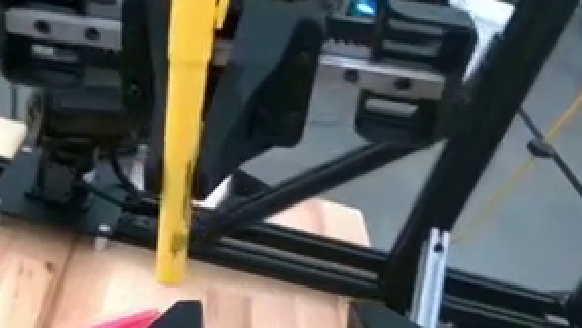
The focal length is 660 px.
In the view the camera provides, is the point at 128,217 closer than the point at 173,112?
No

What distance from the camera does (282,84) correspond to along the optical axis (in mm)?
247

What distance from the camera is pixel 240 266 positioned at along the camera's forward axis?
2.220 ft

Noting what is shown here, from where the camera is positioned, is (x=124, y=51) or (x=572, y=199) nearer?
(x=124, y=51)

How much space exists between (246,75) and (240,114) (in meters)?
0.017

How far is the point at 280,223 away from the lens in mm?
738

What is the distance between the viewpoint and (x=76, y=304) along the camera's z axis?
0.556 metres

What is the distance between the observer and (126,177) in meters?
0.674

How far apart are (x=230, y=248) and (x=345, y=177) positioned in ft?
0.480

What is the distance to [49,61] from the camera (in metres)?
0.272

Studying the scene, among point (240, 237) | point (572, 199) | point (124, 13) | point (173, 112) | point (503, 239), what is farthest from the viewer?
point (572, 199)

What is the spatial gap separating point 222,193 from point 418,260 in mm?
239

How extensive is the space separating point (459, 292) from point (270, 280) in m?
0.219

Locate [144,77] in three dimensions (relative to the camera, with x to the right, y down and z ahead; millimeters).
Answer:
(-55, -32, 244)

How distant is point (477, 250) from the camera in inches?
102.99

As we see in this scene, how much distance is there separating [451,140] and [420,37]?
0.379 m

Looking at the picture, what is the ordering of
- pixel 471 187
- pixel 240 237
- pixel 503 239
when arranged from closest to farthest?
1. pixel 471 187
2. pixel 240 237
3. pixel 503 239

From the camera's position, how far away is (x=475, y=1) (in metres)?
3.738

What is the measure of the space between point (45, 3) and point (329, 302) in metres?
0.492

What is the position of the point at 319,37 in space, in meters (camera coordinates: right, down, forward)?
(0.009, -0.044, 0.240)

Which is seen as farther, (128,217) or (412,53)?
(128,217)

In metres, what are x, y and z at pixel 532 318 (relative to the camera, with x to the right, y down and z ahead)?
(0.266, 0.173, 0.747)

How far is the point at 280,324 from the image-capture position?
625mm
